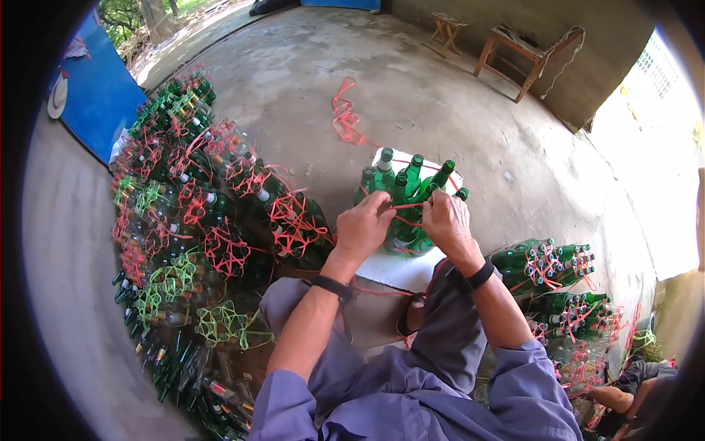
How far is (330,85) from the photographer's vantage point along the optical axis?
1.215 m

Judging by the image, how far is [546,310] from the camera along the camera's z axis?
0.662 m

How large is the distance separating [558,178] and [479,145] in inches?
26.50

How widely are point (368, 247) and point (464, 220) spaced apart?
6.76 inches

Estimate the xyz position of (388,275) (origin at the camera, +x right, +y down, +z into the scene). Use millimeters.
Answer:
(61, 160, 647)

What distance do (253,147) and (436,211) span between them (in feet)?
3.066

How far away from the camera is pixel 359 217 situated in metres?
0.393

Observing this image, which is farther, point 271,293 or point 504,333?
point 271,293

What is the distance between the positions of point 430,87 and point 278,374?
158.0 cm

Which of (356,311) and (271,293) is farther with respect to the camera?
(356,311)

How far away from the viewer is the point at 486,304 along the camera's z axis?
0.994 feet

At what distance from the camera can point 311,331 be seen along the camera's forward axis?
322mm

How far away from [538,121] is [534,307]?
1.379 meters

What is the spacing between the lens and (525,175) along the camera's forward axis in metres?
1.057

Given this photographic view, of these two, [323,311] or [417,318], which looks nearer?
[323,311]

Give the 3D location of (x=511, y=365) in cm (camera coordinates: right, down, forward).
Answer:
(21.1, 21.3, 23.1)

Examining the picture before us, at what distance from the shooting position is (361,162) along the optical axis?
1.017 metres

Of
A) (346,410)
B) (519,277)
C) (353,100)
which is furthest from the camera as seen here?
(353,100)

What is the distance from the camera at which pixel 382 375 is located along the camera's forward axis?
15.36 inches

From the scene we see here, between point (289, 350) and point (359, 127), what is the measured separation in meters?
1.054

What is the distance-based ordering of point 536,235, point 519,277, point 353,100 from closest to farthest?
point 519,277
point 536,235
point 353,100

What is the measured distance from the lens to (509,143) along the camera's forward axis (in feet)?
3.720

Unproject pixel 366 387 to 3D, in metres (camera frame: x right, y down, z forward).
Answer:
(-0.002, 0.345, 0.376)
